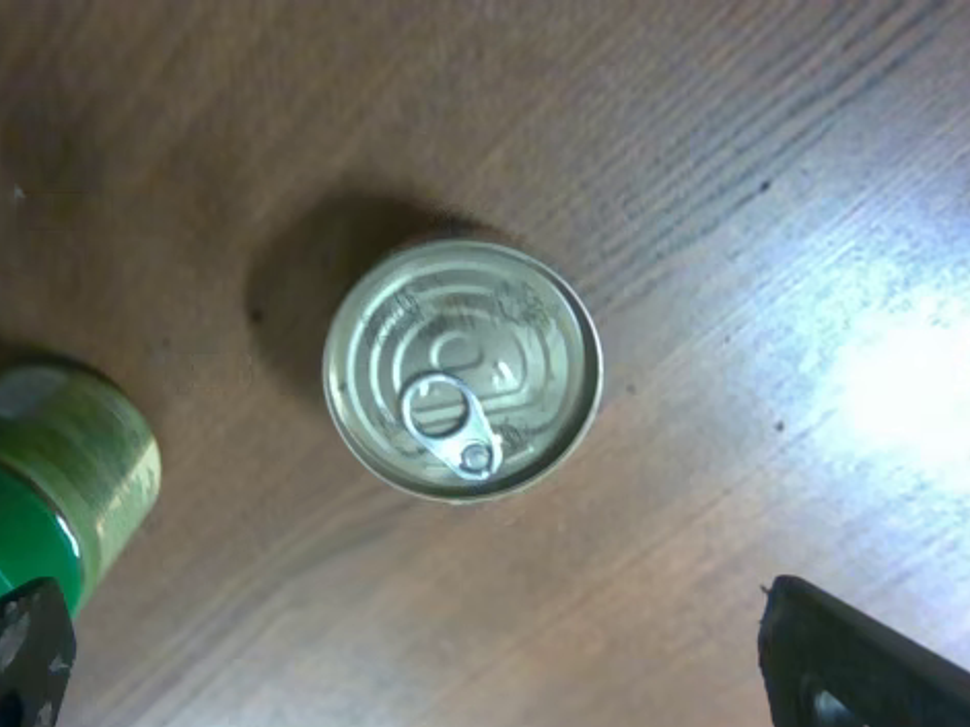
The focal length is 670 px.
(1) Does the end effector need a leftward or rightward shift to align with the tuna can at (464, 361)? Return JSON.
Solution: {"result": "right"}
(2) How far ahead of your fingertips is the tuna can at (464, 361), counting only the way the gripper faces? Report lengths in millimeters. Return JSON.
Solution: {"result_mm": 96}
